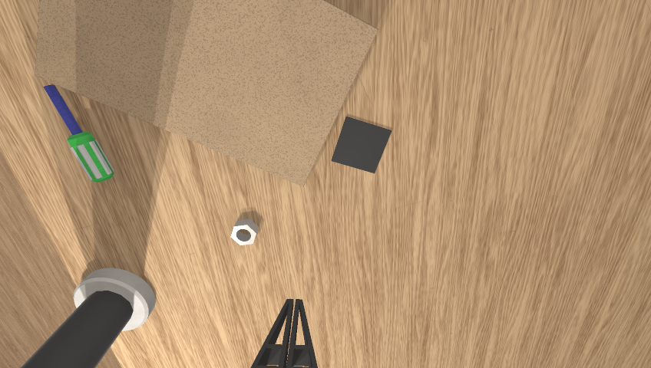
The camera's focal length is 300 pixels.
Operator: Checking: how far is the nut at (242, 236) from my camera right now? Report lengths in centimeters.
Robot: 34.2 centimeters
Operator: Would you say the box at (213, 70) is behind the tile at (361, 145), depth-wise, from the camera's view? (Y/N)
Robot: N
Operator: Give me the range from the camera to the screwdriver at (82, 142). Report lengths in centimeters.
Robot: 28.2 centimeters
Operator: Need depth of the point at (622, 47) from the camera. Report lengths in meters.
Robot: 0.266 meters
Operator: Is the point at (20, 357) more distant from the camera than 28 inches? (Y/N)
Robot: Y
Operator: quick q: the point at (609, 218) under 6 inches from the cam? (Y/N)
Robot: N
